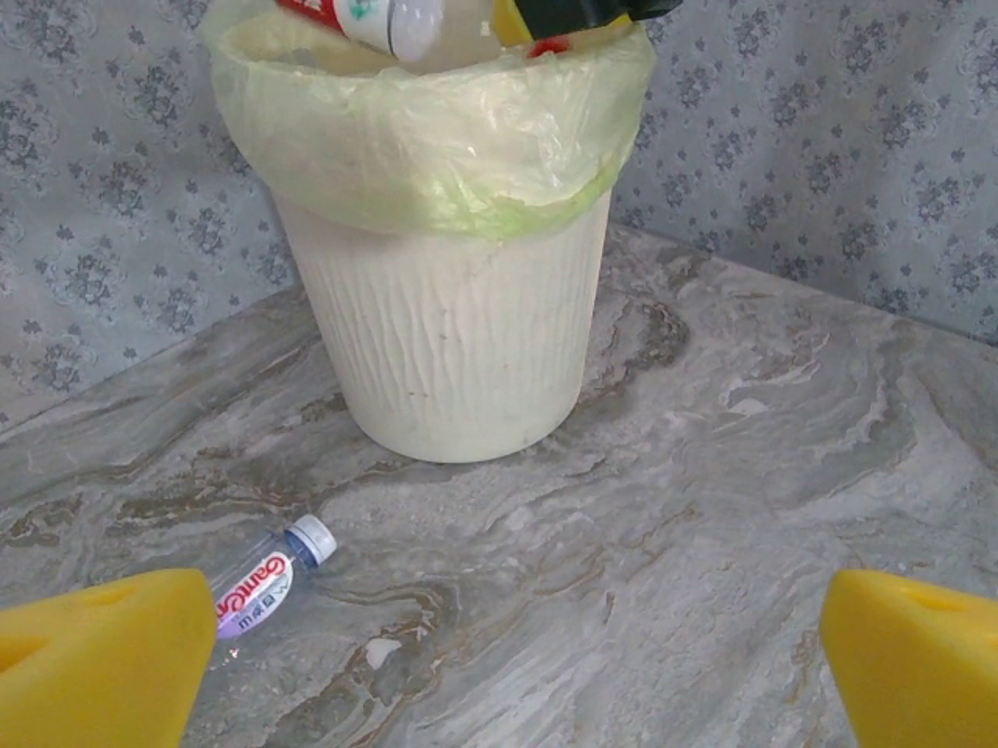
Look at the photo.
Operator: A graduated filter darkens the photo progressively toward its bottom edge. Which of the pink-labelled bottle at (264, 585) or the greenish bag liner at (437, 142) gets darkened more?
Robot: the pink-labelled bottle
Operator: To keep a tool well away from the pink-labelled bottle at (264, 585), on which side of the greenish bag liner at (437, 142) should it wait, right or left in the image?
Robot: right
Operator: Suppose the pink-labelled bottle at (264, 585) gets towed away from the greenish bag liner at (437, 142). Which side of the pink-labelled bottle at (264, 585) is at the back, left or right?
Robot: right
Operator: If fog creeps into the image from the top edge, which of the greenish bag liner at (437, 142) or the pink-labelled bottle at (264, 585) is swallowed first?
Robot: the greenish bag liner
